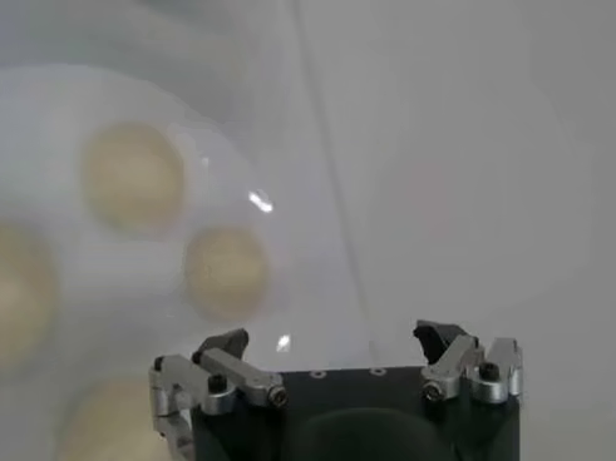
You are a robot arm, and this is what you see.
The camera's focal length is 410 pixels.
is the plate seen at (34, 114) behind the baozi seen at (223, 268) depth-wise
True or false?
false

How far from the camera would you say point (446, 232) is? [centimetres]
52.2 centimetres

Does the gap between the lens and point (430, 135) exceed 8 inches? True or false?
true

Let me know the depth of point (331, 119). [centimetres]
60.1 centimetres

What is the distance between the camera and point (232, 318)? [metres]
0.392 metres

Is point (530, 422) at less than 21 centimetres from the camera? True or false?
false

